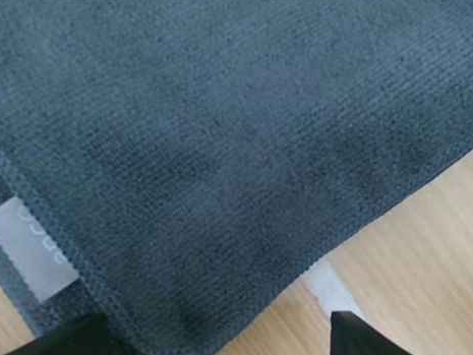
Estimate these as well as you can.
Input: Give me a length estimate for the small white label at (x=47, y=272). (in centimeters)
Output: 3.3
